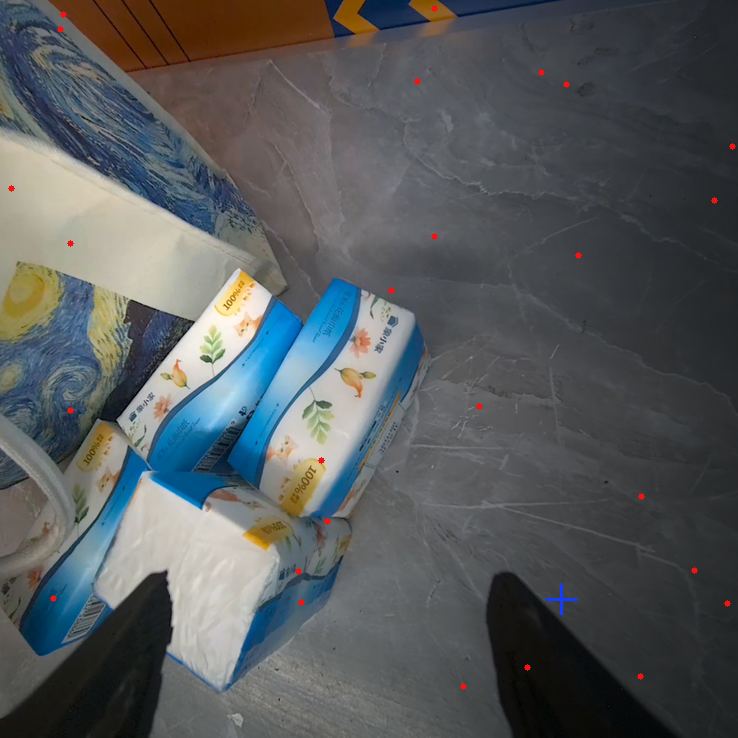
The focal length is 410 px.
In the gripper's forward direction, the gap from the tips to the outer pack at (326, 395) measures 0.15 metres.
